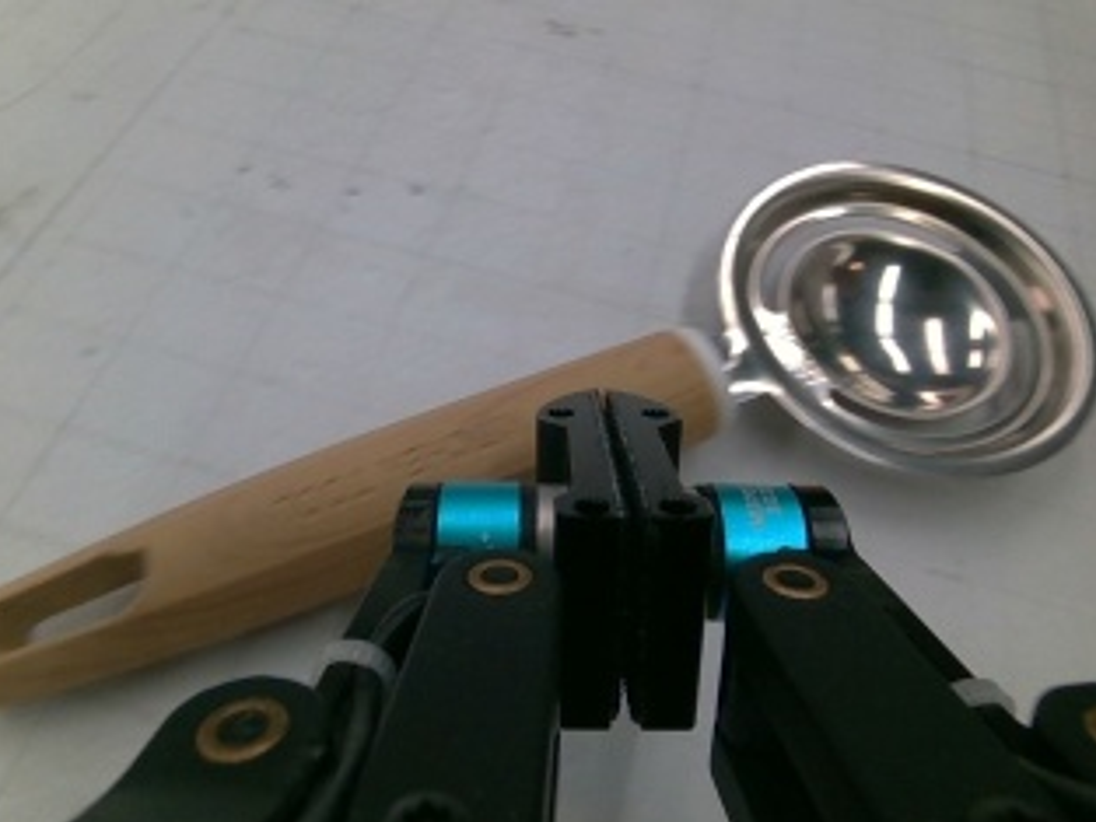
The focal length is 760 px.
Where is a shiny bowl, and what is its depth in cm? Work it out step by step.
Pixel: (908, 320)
Opposite edges: (730, 235), (1086, 408)
Size in pixels = √((1086 − 730)² + (408 − 235)²) = 396 px
Actual size ≈ 7.3 cm
Distance = focal length × actual size / size in pixels = 760 × 7.3 / 396 = 14.0 cm
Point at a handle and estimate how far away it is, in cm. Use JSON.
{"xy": [295, 526], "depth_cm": 11.0}
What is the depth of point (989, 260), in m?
0.162
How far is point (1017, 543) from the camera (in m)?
0.136
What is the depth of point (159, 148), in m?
0.170
